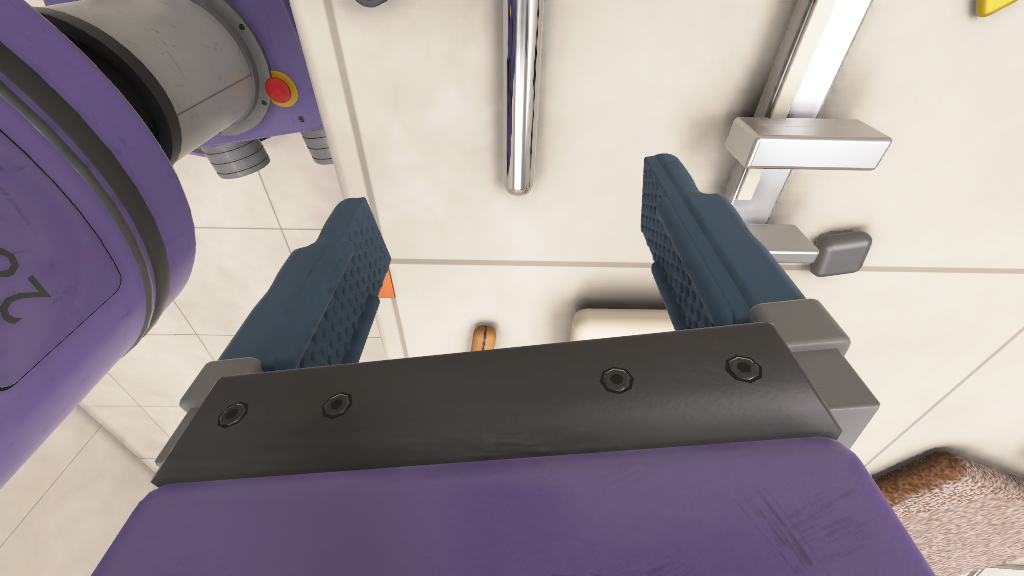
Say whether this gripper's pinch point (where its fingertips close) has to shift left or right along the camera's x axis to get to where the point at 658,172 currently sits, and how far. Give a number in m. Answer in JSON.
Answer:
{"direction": "right", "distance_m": 0.046}

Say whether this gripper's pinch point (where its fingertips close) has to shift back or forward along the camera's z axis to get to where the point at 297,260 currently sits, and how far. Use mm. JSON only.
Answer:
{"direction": "back", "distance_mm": 32}

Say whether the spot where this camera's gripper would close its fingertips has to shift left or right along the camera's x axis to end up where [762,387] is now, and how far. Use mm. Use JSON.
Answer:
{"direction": "right", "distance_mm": 36}

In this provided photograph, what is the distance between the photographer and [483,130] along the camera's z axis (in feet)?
0.928

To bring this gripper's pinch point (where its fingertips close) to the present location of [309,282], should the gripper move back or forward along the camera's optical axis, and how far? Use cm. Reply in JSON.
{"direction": "back", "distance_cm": 4.0}

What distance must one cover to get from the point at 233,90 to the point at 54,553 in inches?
90.49

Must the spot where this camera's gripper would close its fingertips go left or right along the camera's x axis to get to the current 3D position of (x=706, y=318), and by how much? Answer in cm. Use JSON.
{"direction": "right", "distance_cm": 4.6}

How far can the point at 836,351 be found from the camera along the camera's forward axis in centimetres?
7.1

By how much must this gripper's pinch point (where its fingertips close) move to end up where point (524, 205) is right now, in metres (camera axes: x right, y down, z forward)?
(0.011, -0.035, 0.168)

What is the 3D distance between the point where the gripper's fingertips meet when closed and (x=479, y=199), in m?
0.171

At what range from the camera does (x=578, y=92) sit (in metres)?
0.267

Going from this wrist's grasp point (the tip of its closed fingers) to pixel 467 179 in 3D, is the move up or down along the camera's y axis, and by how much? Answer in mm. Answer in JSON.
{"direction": "up", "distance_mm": 52}

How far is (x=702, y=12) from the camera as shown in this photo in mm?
239

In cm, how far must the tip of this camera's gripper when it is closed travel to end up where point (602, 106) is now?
16.3

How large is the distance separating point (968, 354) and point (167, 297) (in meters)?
0.756

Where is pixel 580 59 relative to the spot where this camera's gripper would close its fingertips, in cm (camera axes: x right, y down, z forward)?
(4.4, -11.1, 10.4)

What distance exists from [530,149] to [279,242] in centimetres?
118.8

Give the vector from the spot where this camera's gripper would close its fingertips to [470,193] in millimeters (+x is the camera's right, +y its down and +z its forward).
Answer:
(-29, -43, 162)

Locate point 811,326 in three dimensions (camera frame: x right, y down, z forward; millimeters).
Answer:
(52, 7, 73)

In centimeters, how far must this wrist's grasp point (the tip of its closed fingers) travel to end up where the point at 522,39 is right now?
13.4
